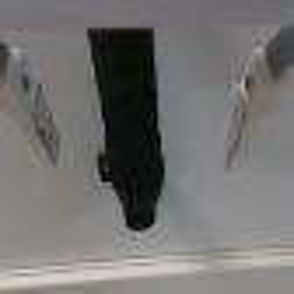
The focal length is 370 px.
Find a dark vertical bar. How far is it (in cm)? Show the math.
Pixel: (131, 131)
Endpoints: (107, 130), (156, 126)
Size in pixels = sqrt((156 - 107)^2 + (130 - 126)^2) = 49 px
Real size: about 2.5 cm
Depth = focal length * real size / size in pixels = 370 * 2.5 / 49 = 18.9 cm
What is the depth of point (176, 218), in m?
0.324
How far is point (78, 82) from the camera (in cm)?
26.4
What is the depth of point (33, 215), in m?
0.313
